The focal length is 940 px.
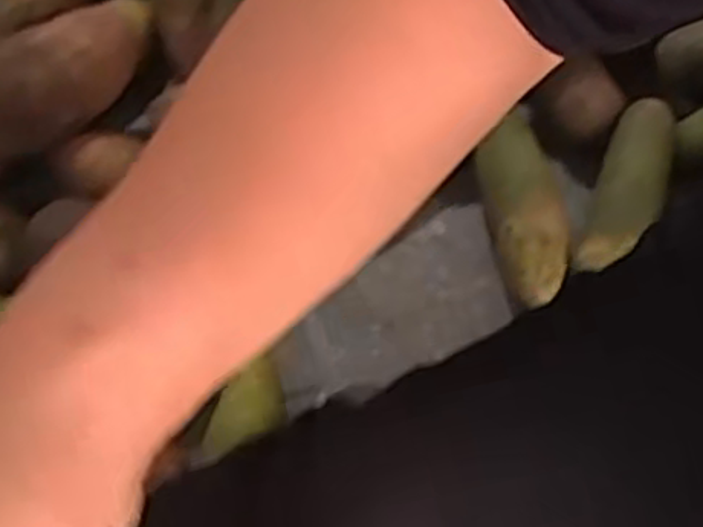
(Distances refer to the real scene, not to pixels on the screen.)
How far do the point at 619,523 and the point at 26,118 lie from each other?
58.0 centimetres

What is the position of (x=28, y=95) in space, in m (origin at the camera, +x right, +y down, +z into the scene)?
(-0.232, -0.120, 0.735)

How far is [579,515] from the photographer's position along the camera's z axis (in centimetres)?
31.6

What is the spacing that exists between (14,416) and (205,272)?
5.1 cm

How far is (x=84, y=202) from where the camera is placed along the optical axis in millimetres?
754

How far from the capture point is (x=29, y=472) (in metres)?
0.192

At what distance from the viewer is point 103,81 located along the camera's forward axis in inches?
30.78

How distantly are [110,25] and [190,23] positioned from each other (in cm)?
7.3

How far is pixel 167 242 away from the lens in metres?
0.216

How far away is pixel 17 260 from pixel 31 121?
106 mm

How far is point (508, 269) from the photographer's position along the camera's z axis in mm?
726

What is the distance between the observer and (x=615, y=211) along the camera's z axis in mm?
727

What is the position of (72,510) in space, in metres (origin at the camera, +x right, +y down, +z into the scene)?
(-0.056, 0.050, 0.194)

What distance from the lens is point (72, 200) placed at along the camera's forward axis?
747 millimetres

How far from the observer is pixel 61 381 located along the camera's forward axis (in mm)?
198

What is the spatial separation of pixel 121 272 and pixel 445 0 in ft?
0.361

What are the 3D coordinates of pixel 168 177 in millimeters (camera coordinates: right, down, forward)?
(-41, -19, 227)
